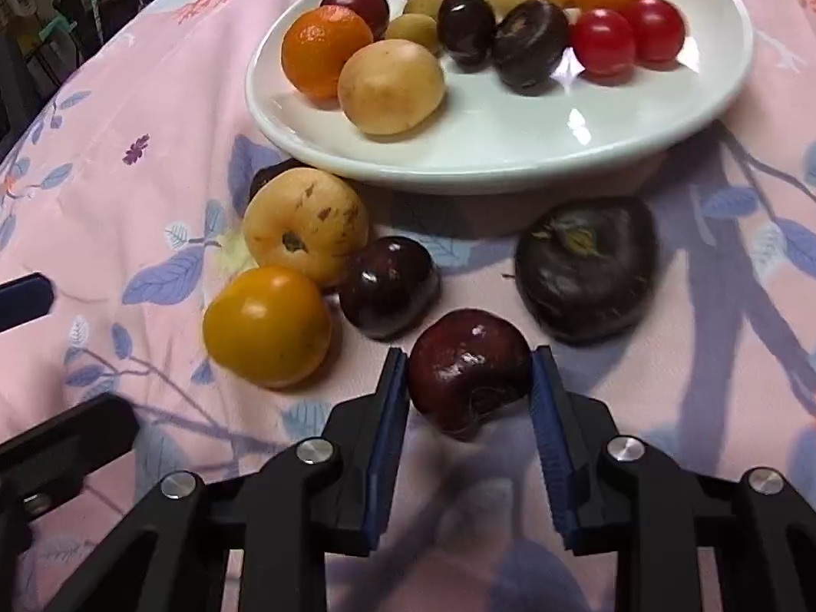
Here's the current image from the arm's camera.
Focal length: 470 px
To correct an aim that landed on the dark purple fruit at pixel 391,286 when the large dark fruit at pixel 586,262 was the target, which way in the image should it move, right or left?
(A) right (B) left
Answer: A
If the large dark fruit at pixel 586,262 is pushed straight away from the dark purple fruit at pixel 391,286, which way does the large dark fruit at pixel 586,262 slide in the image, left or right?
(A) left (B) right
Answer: B
